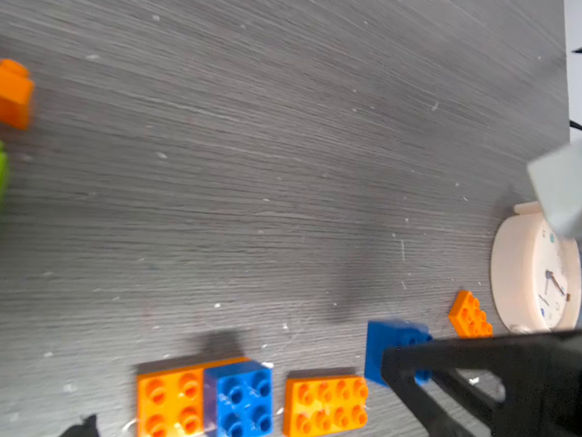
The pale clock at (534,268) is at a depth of 0.370 m.
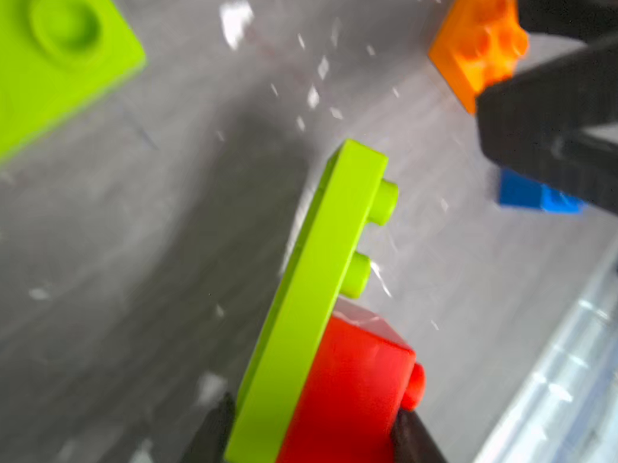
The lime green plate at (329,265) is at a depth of 0.075 m.
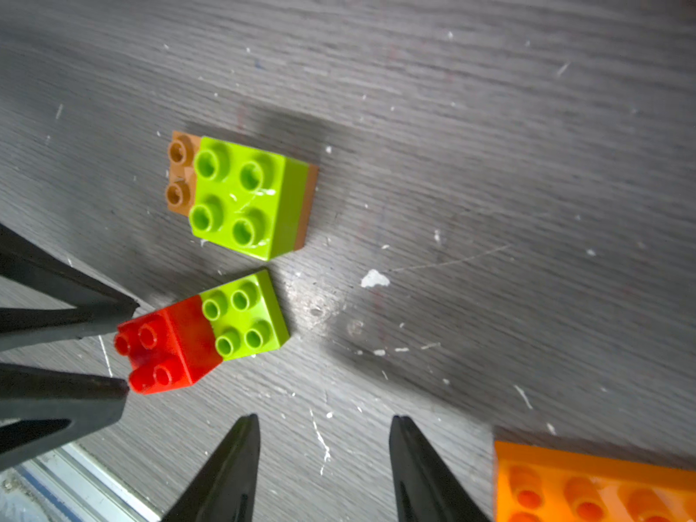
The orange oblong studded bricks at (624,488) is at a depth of 0.093 m.
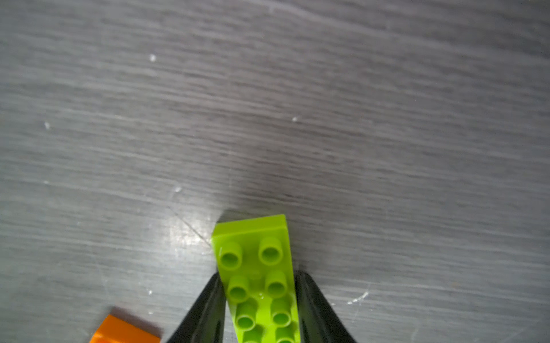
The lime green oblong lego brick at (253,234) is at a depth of 0.076 m.
